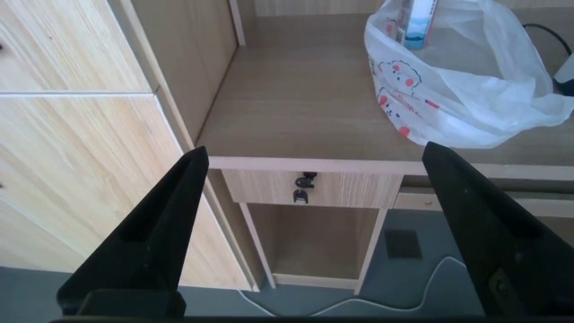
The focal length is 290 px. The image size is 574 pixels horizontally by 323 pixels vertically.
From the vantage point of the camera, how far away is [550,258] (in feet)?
0.24

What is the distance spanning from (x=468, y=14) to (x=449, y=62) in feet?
0.27

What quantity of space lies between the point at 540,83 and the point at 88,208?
2.624 ft

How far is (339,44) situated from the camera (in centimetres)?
61.3

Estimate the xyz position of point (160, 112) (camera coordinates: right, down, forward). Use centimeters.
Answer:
(-16.8, -7.2, 38.5)

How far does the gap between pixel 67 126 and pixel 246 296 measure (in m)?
0.75

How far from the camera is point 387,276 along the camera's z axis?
1.00 metres

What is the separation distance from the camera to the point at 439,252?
1.04 meters

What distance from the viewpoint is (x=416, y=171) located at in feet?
1.41

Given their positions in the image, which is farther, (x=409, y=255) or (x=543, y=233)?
(x=409, y=255)

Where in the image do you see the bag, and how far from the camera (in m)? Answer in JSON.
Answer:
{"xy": [466, 81], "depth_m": 0.346}

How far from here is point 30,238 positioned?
0.74m

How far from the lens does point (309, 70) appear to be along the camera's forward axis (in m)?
0.56

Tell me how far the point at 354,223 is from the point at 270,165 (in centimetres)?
61.0

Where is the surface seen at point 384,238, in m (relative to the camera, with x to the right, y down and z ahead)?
(0.353, 0.259, 1.077)

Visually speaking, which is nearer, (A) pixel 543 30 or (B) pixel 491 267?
(B) pixel 491 267

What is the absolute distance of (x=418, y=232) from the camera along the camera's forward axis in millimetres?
1084
